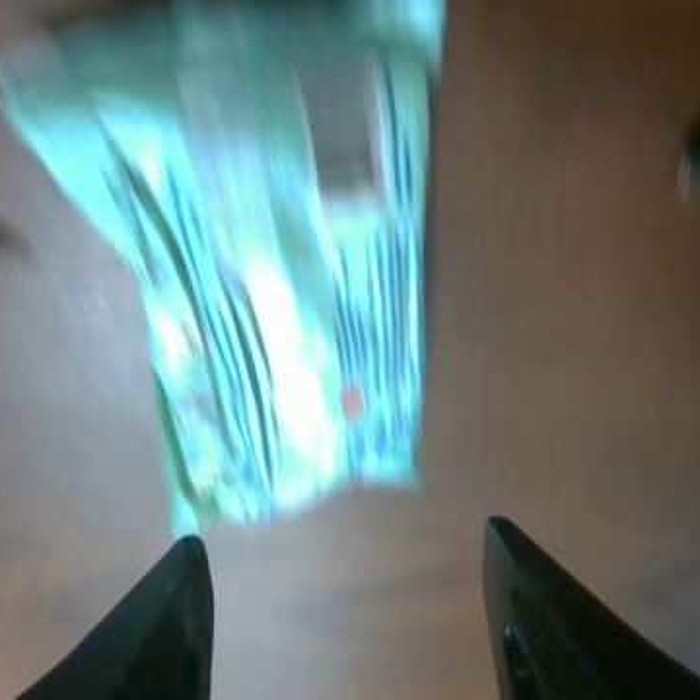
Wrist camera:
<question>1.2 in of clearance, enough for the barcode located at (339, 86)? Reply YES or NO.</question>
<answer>YES</answer>
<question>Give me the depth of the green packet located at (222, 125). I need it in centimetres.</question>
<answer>11.5 cm</answer>
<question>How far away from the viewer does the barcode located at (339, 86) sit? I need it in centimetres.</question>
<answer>11.7 cm</answer>
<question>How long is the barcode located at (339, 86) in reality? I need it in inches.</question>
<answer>1.0 in</answer>
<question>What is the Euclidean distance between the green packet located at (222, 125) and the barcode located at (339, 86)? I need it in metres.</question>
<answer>0.023 m</answer>
